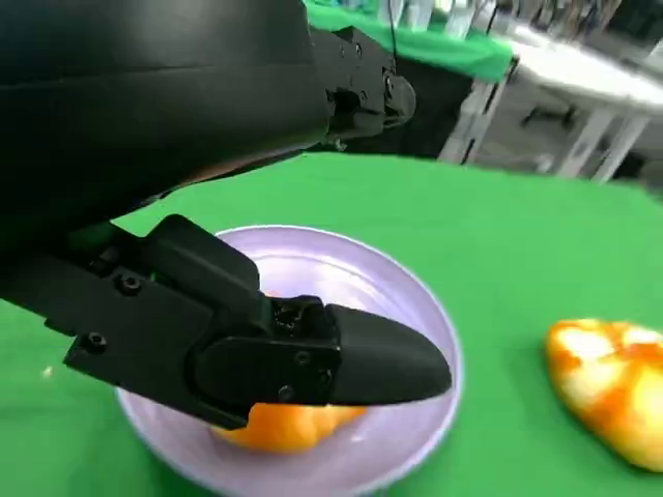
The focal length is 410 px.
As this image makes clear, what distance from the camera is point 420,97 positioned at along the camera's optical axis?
0.867 m

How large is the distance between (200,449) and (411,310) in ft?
0.531

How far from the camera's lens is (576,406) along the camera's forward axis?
0.249 meters

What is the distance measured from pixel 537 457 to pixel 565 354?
0.225 feet

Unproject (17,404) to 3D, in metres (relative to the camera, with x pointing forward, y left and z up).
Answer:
(0.196, 0.155, -0.075)

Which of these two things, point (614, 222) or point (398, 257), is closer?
point (398, 257)

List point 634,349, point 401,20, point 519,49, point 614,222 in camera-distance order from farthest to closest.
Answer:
point 519,49 > point 401,20 > point 614,222 > point 634,349

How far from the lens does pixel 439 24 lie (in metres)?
0.857

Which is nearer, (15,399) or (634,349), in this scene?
(15,399)

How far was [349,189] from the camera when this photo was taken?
427 mm

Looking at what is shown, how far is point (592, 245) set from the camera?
43.6cm

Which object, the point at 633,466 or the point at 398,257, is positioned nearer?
the point at 633,466

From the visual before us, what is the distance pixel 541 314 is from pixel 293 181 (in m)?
0.259

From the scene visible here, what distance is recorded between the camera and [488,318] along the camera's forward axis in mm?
314

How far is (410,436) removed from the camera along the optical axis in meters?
0.209

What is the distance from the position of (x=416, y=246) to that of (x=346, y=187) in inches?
4.18

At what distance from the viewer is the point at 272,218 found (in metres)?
0.360

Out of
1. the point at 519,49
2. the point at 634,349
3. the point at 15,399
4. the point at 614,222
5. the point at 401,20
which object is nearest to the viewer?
the point at 15,399

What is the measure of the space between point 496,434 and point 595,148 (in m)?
1.027

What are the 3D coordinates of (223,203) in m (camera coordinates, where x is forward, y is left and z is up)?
(0.364, 0.101, 0.042)

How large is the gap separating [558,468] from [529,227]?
27.3 cm

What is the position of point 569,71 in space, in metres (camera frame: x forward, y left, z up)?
(0.956, -0.550, 0.424)

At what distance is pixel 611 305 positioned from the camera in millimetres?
357
